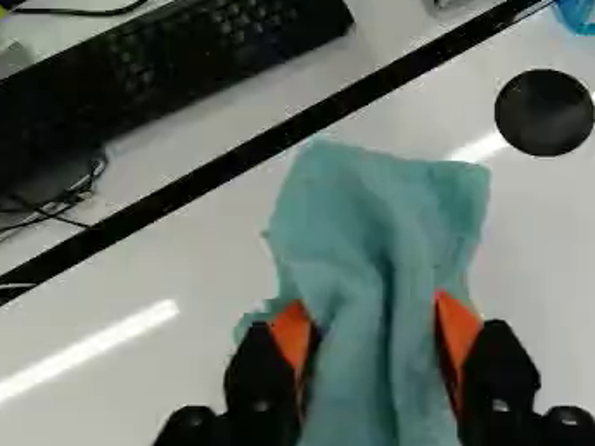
Find the real distance, not the image one, between the spot at 2,318 and the round black cover at 545,113.
559 mm
Answer this for the image: the spot at 59,329 closer to the camera than the spot at 550,315? Answer yes or no.
no
Between the spot at 168,256 and the black keyboard at 149,61, how far is it?
198 mm
